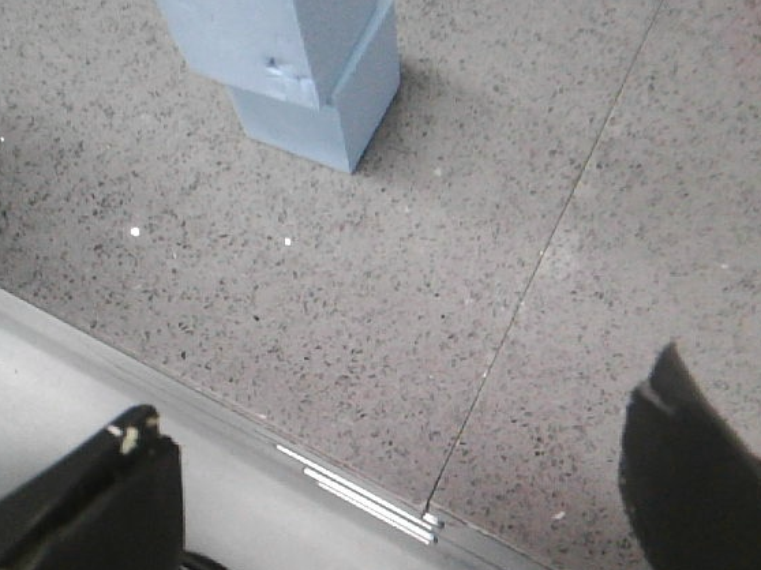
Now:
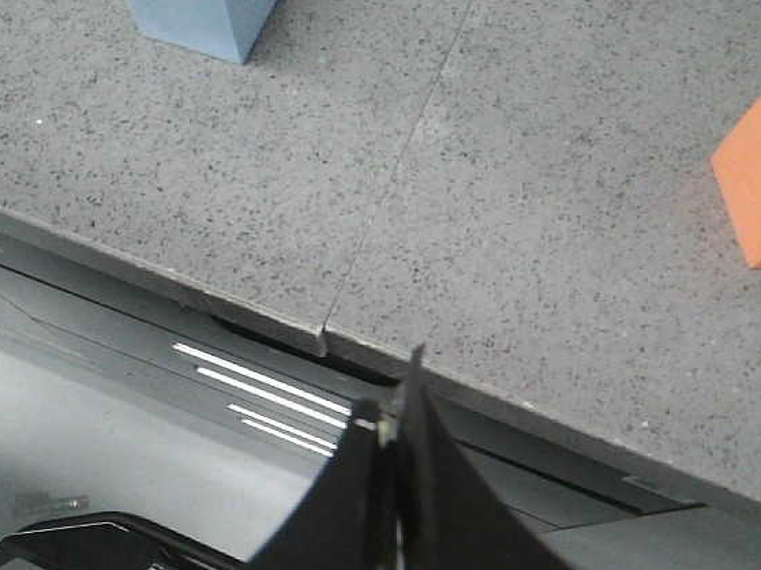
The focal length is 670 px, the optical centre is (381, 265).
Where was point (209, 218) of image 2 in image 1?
[306, 356]
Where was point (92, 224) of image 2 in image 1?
[182, 355]
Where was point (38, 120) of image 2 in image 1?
[134, 230]
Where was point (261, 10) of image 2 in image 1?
[375, 115]
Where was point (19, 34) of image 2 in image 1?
[121, 131]
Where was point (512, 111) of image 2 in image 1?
[658, 243]
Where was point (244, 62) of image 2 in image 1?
[353, 171]
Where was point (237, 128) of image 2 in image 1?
[342, 250]
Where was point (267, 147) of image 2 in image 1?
[374, 274]
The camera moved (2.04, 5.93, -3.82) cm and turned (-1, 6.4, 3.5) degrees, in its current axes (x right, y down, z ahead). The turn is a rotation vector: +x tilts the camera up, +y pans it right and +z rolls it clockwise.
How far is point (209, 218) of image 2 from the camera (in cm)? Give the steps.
Same point in image 1: (306, 356)
Lens distortion: small
With the camera's turn undone = (306, 356) rotated by (1, -6.4, -3.5) degrees = (235, 352)
Disparity in y = 352 - 218 = 134 px
Pixels from centre = 352 - 265 = 87 px
Depth = (focal length * move down - pixels from centre * move ahead) / disparity = (670 * 5.93 - 87 * (-3.82)) / 134 = (3973.1 - (-332.34)) / 134 = 4305.44 / 134 = 32.1 cm
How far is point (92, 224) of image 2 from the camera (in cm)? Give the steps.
Same point in image 1: (182, 355)
Lens distortion: small
With the camera's turn undone = (182, 355) rotated by (1, -6.4, -3.5) degrees = (104, 361)
Disparity in y = 361 - 224 = 137 px
Pixels from centre = 361 - 265 = 96 px
Depth = (focal length * move down - pixels from centre * move ahead) / disparity = (670 * 5.93 - 96 * (-3.82)) / 137 = (3973.1 - (-366.72)) / 137 = 4339.82 / 137 = 31.7 cm
